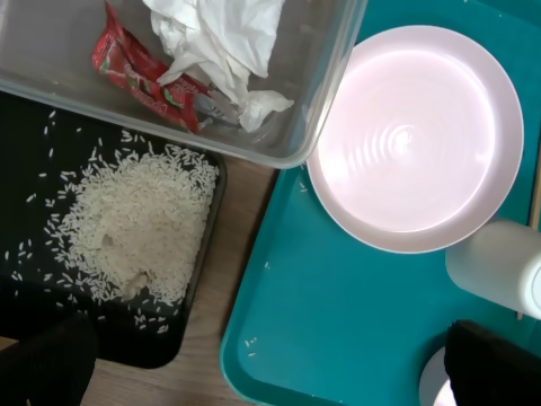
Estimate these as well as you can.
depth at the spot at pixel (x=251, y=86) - 29 centimeters.
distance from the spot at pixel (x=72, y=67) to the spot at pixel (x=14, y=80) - 4 centimeters.
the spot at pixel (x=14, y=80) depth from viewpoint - 28 centimeters.
